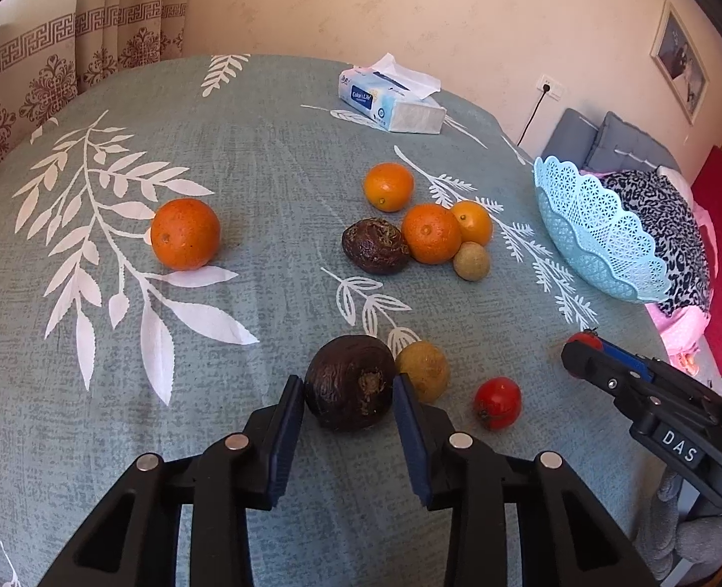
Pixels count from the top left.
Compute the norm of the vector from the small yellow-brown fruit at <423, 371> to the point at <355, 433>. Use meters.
0.040 meters

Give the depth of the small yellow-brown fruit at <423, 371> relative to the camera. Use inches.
5.1 inches

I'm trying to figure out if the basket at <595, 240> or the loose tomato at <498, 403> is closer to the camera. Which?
the loose tomato

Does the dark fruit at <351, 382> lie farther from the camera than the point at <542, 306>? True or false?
false

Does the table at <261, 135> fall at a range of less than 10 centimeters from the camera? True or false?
false

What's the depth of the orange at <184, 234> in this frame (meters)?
0.131 meters

